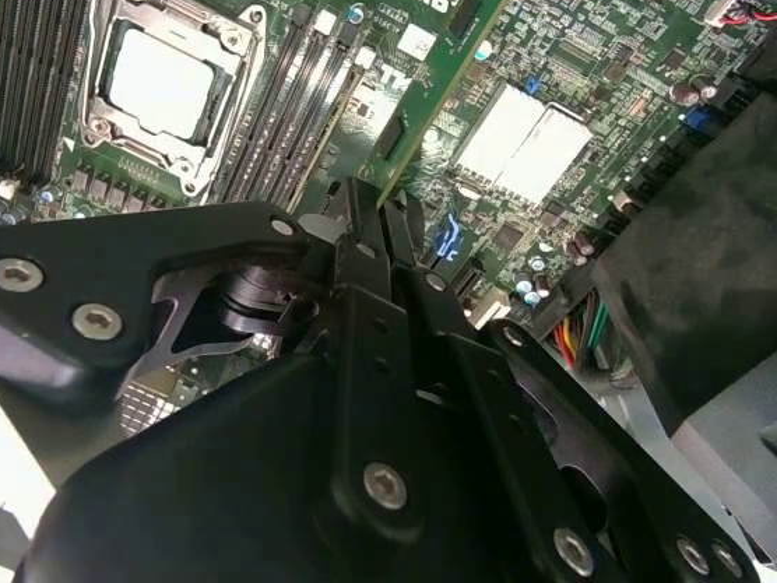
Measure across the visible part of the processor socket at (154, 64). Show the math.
Real size: about 7.6 cm
Edge pixels: (90, 32), (242, 109)
Size in pixels = sqrt((242 - 90)^2 + (109 - 32)^2) = 170 px
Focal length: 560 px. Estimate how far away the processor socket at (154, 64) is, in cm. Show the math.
Distance from the camera = focal length * real size / size in pixels = 560 * 7.6 / 170 = 25.0 cm
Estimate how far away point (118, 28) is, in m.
0.25
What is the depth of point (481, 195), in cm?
26.8
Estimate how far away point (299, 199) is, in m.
0.28
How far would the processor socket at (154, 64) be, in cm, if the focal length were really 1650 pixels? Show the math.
Distance from the camera = focal length * real size / size in pixels = 1650 * 7.6 / 170 = 73.8 cm
